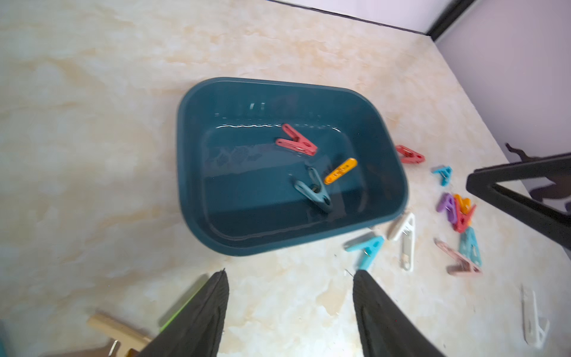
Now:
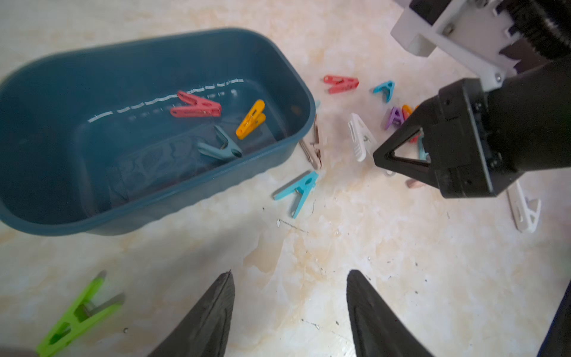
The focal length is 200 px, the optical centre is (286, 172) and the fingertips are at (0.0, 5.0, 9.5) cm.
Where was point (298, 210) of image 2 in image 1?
[362, 267]
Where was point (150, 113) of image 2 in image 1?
[257, 134]
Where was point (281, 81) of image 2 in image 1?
[376, 150]
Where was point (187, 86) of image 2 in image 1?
[293, 120]
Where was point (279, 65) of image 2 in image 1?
[380, 136]
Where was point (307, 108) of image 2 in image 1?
[401, 191]
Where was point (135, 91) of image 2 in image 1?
[254, 114]
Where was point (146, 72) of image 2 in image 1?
[271, 103]
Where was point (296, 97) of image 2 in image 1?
[386, 169]
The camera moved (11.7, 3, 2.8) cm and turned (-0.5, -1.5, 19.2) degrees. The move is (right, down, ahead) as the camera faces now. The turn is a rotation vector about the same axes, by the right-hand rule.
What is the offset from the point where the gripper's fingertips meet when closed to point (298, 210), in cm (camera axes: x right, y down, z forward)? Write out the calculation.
Match in image 1: (362, 267)
Lens distortion: small
Without the rotation = (362, 267) rotated by (0.5, 1.5, -19.2) degrees = (395, 235)
Disparity in x = 395 − 298 = 97 px
Pixels from centre = 395 − 286 = 109 px
Depth = (focal length × move right − pixels from centre × move ahead) ÷ disparity = (200 × 11.7 − 109 × 2.8) ÷ 97 = (2340 − 305.2) ÷ 97 = 2034.8 ÷ 97 = 21.0 cm
Right of the camera ≈ 1.2 cm
Down from the camera ≈ 3.8 cm
From the fingertips = (right, down, depth) − fingertips = (1.2, 3.8, 21.0) − (0.0, 5.0, 9.5) = (1.2, -1.2, 11.5) cm
Between the fingers? no
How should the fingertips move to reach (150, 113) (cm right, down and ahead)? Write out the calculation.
Match in image 1: (257, 134)
Lens distortion: small
Without the rotation = (257, 134) rotated by (0.5, 1.5, -19.2) degrees = (251, 143)
Disparity in x = 251 − 150 = 101 px
Pixels from centre = 251 − 286 = -35 px
Depth = (focal length × move right − pixels from centre × move ahead) ÷ disparity = (200 × 11.7 − (-35) × 2.8) ÷ 101 = (2340 − (-98)) ÷ 101 = 2438 ÷ 101 = 24.1 cm
Right of the camera ≈ -16.3 cm
Down from the camera ≈ -6.7 cm
From the fingertips = (right, down, depth) − fingertips = (-16.3, -6.7, 24.1) − (0.0, 5.0, 9.5) = (-16.3, -11.7, 14.6) cm
Between the fingers? no
